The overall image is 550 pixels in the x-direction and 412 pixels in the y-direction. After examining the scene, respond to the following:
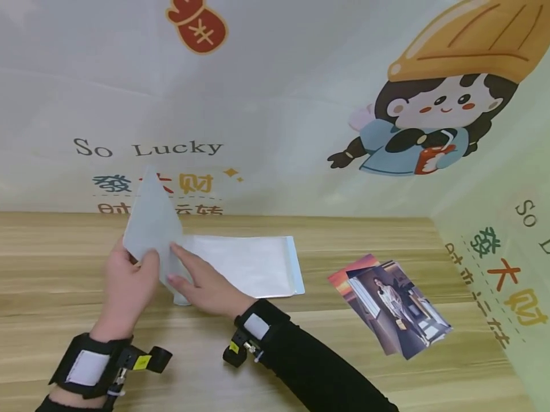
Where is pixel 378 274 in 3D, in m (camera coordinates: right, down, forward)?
(0.216, 0.160, 0.613)

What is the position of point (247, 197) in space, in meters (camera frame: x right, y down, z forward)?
(-0.058, -0.020, 0.624)

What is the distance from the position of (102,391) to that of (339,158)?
46.7cm

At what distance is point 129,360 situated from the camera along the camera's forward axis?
0.330 m

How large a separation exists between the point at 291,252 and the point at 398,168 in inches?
11.12

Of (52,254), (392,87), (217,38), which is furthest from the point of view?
(52,254)

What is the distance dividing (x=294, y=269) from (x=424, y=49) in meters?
0.452

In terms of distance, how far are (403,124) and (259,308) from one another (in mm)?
380

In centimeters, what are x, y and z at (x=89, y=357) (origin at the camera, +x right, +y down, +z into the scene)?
(-18.8, 17.1, 30.9)

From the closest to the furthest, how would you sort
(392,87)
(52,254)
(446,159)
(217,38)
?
(217,38)
(392,87)
(446,159)
(52,254)

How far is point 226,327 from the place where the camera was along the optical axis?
1.643 ft

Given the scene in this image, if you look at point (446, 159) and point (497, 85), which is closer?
point (497, 85)

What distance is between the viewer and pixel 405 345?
520 millimetres

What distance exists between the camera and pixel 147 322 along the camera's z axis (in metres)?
0.507

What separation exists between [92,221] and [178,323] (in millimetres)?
314

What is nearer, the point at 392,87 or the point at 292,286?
the point at 392,87

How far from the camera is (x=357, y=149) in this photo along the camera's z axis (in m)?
0.498

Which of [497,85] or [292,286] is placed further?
[292,286]

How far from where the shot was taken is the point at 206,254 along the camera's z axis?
56.0cm

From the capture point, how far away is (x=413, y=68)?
382 mm

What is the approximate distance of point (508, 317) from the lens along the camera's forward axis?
51.9 centimetres

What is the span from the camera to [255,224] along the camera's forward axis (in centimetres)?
67.2

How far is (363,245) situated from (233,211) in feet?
0.999
